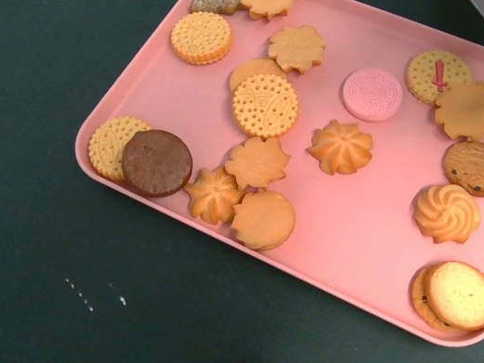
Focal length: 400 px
Moving the pale pink cookie at (371,92) the greatest distance sideways to touch a side border, which border, right or left, would it touch?
left
Which direction, right or left, should a viewer glance to move from the pale pink cookie at (371,92) over to the dark brown cookie at (155,156) in this picture?
left
